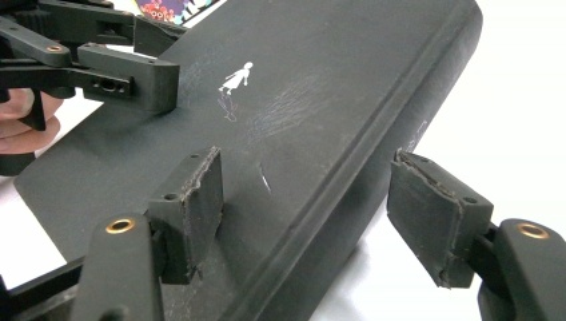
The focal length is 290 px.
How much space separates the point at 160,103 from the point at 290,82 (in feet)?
0.203

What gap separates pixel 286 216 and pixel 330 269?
0.076 feet

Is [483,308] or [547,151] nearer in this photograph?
[483,308]

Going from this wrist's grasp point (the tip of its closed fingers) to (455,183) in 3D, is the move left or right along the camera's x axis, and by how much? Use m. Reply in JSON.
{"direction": "right", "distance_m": 0.035}

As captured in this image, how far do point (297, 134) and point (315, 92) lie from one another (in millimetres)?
18

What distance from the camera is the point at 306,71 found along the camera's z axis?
13.3cm

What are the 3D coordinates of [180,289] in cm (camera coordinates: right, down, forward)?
(-2.9, 3.7, 8.4)

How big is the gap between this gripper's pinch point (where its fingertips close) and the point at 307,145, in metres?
0.013

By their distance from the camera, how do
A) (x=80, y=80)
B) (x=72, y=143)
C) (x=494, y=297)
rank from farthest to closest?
(x=72, y=143), (x=80, y=80), (x=494, y=297)

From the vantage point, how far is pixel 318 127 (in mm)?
110

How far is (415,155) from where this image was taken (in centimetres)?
8.7

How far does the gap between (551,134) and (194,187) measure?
16.3cm

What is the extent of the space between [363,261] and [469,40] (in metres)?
0.107

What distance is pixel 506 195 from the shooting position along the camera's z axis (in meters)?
0.123

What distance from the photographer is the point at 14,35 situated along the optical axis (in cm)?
12.2

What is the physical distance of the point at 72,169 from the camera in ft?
0.459

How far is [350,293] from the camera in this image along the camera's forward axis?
0.377ft

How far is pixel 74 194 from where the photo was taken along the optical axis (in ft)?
0.416

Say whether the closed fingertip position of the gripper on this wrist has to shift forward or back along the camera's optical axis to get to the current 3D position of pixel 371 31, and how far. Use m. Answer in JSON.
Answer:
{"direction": "forward", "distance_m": 0.025}

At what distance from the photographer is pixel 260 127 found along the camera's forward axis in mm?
128

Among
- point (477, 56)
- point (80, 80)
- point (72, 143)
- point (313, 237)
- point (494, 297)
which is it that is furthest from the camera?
point (477, 56)

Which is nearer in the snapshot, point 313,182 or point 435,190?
point 435,190

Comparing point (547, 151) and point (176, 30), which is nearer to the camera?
point (547, 151)

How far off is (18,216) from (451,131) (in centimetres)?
27.0

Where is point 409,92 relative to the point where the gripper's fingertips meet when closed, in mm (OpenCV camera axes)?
(43, -34, 6)

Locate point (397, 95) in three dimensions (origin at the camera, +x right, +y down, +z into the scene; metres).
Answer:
(0.047, -0.026, 0.118)

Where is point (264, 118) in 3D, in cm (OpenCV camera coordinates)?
(-0.8, -1.9, 13.1)
